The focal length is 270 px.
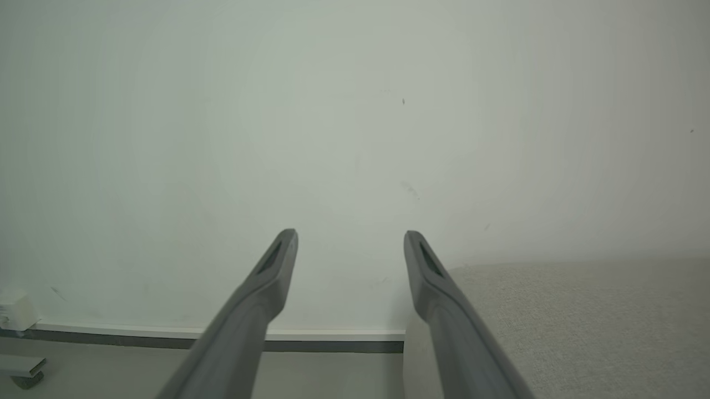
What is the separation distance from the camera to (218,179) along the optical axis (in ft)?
1.756

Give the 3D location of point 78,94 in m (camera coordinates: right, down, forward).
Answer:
(-0.515, -0.240, 0.479)

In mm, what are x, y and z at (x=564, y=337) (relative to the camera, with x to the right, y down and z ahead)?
(230, 125, 284)

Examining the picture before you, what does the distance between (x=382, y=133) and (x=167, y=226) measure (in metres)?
0.495

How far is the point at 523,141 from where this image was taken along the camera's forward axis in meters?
0.486

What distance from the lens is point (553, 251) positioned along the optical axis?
57.1 cm

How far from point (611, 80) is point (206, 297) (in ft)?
3.049

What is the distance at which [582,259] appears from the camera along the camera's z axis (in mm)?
573

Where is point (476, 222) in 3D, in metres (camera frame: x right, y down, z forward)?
(0.252, 0.001, 0.554)

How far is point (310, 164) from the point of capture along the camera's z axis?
0.519 meters

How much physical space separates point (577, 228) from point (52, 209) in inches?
44.70

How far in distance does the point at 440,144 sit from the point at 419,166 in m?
0.054

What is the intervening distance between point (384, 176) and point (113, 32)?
535mm

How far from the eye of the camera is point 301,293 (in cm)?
63.9

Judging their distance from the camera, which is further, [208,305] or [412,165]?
[208,305]

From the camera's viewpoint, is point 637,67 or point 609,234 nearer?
point 637,67

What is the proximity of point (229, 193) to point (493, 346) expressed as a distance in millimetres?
567

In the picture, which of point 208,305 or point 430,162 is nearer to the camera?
point 430,162

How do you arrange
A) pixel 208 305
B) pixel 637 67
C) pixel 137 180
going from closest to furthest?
1. pixel 637 67
2. pixel 137 180
3. pixel 208 305

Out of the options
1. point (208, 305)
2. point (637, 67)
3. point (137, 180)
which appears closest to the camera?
point (637, 67)

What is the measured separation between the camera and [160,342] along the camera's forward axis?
0.705 metres

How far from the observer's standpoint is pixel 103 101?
48.4cm

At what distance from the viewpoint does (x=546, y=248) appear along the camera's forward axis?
57.0cm
